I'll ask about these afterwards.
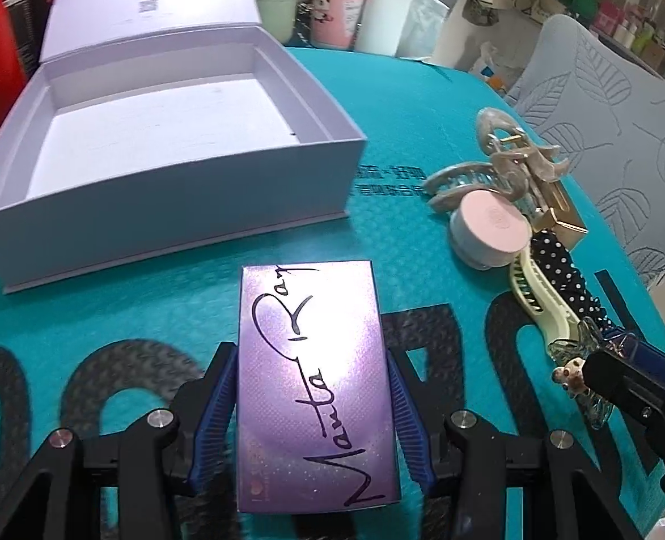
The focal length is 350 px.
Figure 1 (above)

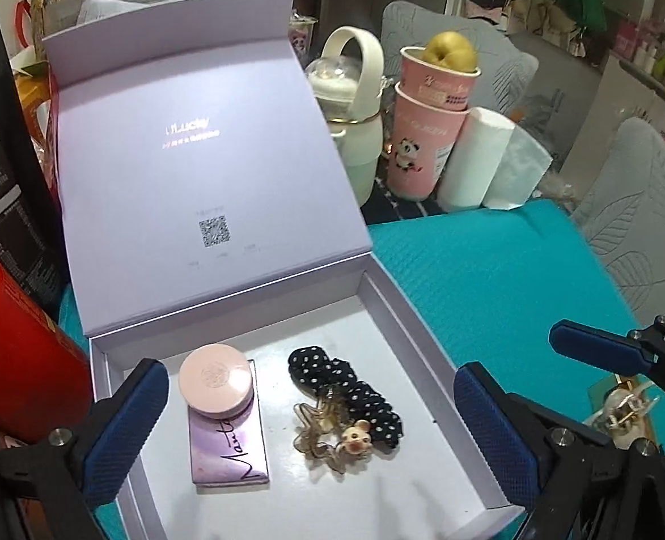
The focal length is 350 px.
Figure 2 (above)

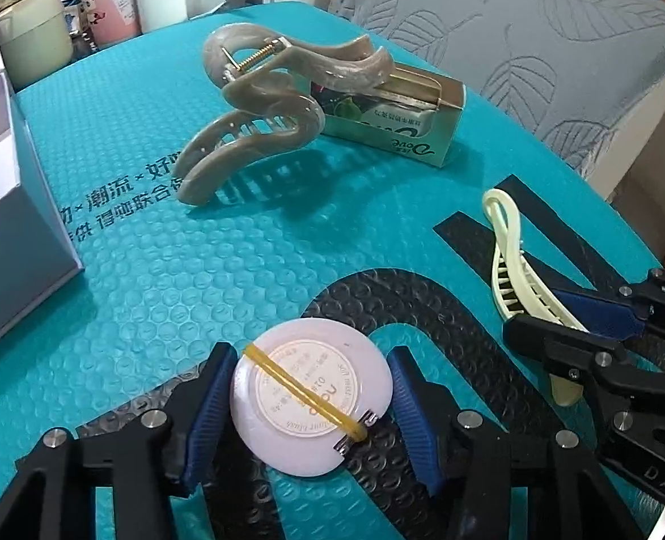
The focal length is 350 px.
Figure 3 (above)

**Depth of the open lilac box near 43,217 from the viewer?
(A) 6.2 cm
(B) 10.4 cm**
B

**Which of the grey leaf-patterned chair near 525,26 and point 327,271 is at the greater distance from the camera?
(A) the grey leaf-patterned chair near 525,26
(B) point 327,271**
A

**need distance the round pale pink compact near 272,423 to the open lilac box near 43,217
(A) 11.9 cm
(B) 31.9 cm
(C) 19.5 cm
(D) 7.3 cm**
A

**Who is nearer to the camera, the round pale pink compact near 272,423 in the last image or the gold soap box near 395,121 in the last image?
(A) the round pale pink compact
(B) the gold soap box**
A

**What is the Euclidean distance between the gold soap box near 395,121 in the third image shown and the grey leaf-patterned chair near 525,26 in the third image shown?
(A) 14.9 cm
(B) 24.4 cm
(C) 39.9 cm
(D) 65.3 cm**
B

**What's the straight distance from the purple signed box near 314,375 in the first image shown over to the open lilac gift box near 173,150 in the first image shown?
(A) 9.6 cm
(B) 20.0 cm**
B

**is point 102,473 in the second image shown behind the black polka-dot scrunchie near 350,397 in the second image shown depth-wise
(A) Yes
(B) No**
B

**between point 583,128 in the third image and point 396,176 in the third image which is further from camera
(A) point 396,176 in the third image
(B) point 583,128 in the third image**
B

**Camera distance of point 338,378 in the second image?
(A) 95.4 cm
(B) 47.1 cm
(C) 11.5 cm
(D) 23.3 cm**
D

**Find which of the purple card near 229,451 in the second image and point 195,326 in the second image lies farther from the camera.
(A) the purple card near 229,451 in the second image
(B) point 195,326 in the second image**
B

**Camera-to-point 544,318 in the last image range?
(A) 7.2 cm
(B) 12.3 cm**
B

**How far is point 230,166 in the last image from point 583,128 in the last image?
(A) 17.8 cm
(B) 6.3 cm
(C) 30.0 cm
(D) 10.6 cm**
C

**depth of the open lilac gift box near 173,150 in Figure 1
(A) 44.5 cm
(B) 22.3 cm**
B

